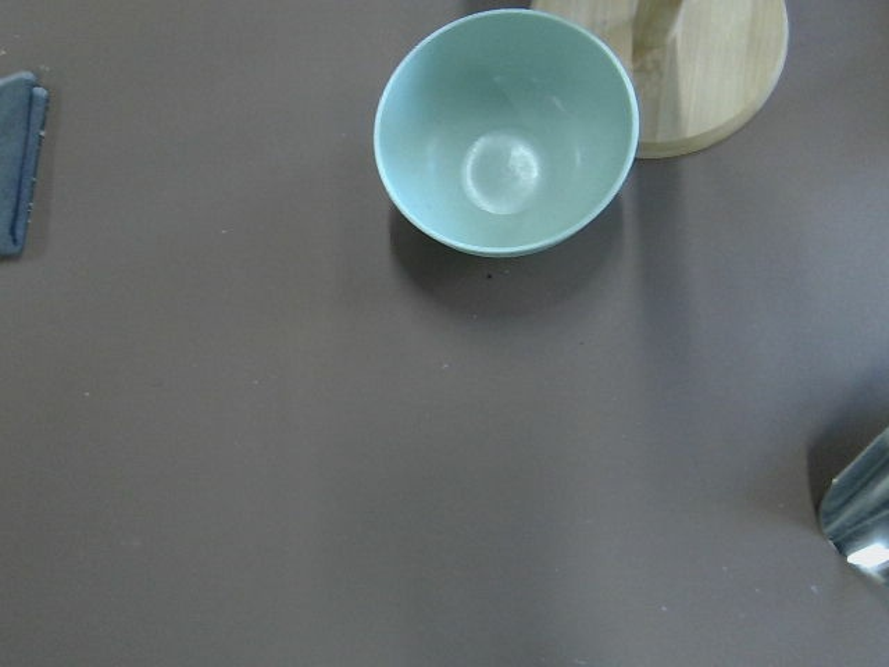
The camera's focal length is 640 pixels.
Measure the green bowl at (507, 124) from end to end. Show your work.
Physical size: about 13.4 cm
Edge pixels: (413, 223), (597, 39)
Size in pixels = sqrt((597 - 413)^2 + (223 - 39)^2) = 260 px
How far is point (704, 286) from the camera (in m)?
0.355
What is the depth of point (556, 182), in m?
0.366
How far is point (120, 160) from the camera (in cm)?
42.0
